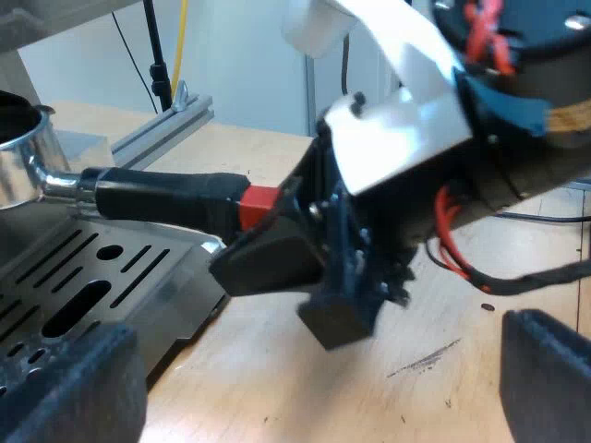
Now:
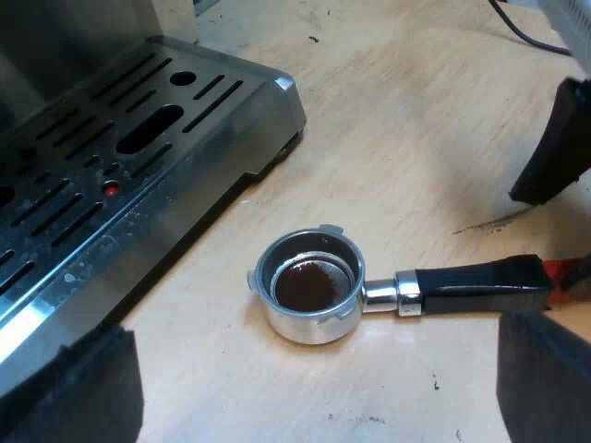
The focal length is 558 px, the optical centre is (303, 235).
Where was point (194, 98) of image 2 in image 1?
[121, 271]
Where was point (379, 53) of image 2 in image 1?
hidden
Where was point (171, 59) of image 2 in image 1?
[97, 234]
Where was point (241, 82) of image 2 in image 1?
[168, 251]
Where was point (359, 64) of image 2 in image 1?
hidden
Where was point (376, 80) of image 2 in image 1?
hidden
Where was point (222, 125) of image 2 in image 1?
[151, 295]
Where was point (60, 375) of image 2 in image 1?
on the gripper
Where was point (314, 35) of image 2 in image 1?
hidden
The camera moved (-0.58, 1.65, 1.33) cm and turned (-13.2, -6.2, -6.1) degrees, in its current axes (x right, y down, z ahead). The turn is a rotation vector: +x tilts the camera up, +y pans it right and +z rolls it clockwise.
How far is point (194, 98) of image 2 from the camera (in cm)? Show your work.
Same point in image 1: (121, 271)
Lens distortion: small
Without the rotation = (121, 271) rotated by (13.2, 6.2, 6.1) degrees = (188, 126)
Disparity in y = 126 - 98 = 28 px
Pixels from centre = 126 - 235 = -109 px
Depth = (focal length * move down - pixels from centre * move ahead) / disparity = (558 * 1.65 - (-109) * 1.33) / 28 = (920.7 - (-144.97)) / 28 = 1065.67 / 28 = 38.1 cm
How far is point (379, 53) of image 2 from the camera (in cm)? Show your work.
Same point in image 1: hidden, so can't triangulate
Depth by eye: about 52.6 cm
